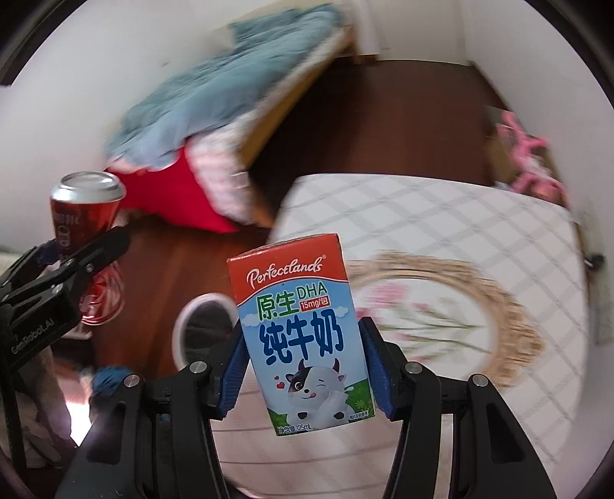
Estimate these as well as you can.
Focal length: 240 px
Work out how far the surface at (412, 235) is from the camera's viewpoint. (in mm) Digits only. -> 301
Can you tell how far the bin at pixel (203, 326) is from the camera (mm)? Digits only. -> 649
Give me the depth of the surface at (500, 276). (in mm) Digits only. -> 230
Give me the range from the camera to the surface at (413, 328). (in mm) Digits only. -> 248
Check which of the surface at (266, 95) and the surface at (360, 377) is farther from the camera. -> surface at (266, 95)
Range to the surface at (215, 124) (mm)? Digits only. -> 594
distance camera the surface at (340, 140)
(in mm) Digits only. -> 1103
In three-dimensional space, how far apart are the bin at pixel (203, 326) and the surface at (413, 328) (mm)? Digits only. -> 598
